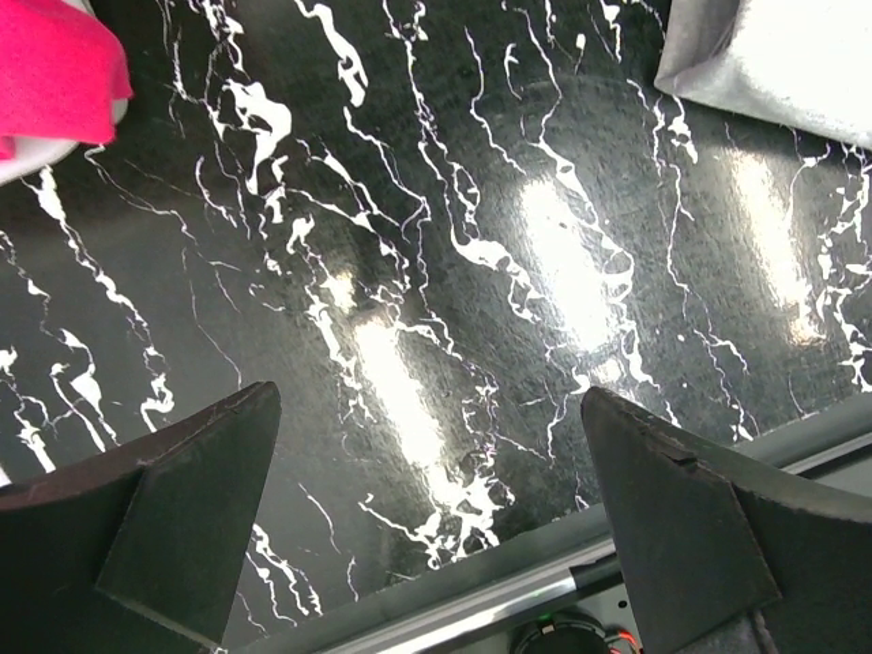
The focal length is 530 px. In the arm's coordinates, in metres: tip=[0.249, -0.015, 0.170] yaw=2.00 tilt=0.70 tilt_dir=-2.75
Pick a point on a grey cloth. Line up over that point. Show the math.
Grey cloth: pixel (785, 61)
Spot straight below the gripper: (424, 318)
Error right in the image: about 0.161 m
Error up in the image: about 0.126 m
Image right, in the arm's axes = (cos(yaw), sin(yaw)) = (cos(2.00), sin(2.00)) = (-0.416, 0.909)
Image up, in the arm's axes = (-sin(yaw), cos(yaw)) = (-0.909, -0.416)
Move = error right * image right + error up * image up = 0.161 * (-0.416, 0.909) + 0.126 * (-0.909, -0.416) = (-0.182, 0.094) m
Goal = tip + move = (0.249, -0.015) + (-0.182, 0.094) = (0.067, 0.079) m
Distance to move = sqrt((-0.182)^2 + 0.094^2) = 0.205 m
Lined up already (within 0.02 m)? 0.205 >= 0.02, so no
